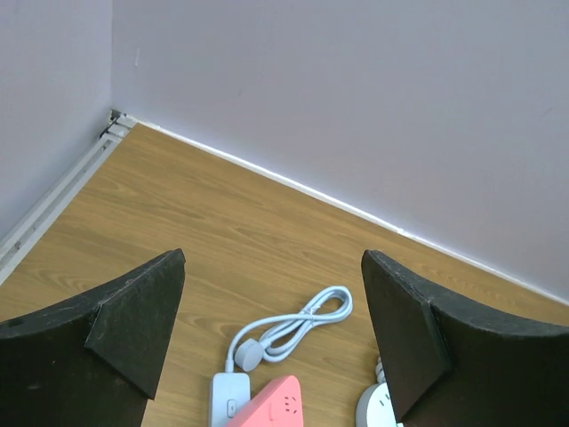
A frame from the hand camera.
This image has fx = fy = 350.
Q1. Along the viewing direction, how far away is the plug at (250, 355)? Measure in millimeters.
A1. 419 millimeters

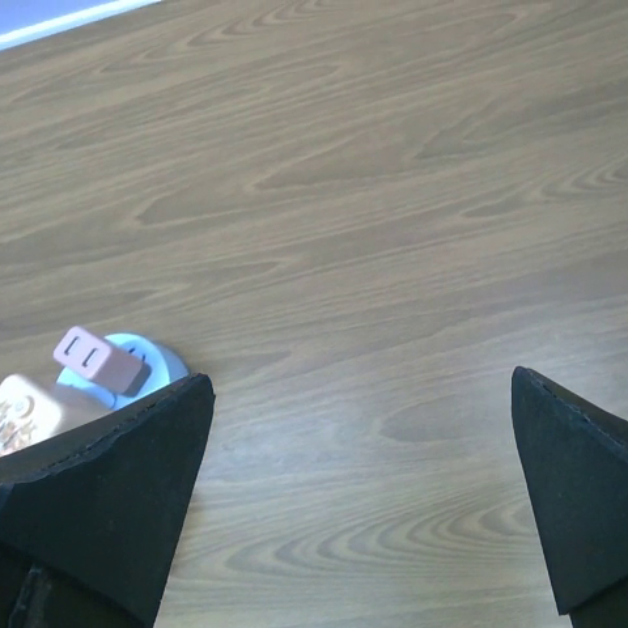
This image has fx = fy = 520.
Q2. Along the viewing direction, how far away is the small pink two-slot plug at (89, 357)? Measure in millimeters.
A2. 323 millimeters

